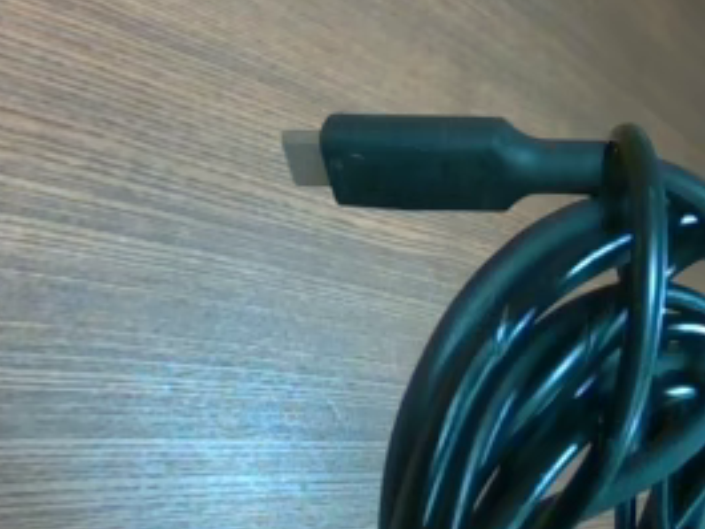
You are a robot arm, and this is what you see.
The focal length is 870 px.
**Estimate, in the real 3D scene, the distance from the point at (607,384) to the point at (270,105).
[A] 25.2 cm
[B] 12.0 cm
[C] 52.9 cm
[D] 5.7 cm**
[A] 25.2 cm

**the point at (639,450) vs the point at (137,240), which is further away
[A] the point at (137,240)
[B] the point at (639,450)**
[A] the point at (137,240)

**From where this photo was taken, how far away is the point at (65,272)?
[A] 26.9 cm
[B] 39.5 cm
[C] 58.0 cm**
[A] 26.9 cm

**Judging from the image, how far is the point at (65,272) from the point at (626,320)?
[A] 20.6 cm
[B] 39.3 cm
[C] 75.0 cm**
[A] 20.6 cm

